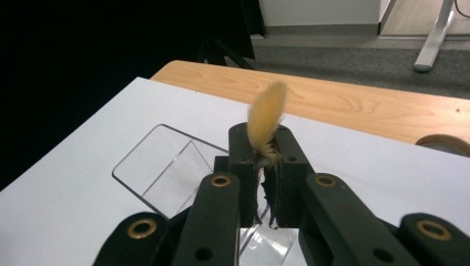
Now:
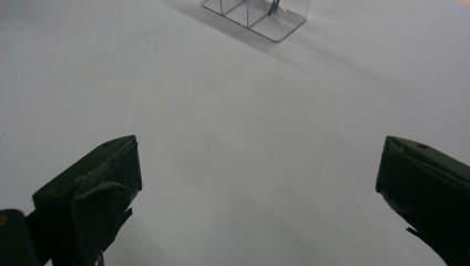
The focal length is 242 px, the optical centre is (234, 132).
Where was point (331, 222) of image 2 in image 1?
out of view
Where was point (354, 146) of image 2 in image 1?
out of view
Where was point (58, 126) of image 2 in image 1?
out of view
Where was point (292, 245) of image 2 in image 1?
out of view
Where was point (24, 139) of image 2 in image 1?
out of view
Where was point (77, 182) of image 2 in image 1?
on the gripper
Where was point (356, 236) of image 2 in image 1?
out of view
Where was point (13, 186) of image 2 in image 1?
out of view
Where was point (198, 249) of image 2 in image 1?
out of view
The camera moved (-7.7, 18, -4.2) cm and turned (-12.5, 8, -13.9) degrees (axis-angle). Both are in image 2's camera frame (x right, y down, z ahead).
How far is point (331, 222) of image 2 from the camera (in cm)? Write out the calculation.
In image 1: out of view, so can't triangulate
Estimated depth ~ 16.3 cm
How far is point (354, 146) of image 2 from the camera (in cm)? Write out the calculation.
In image 1: out of view, so can't triangulate
Estimated depth ~ 19.2 cm
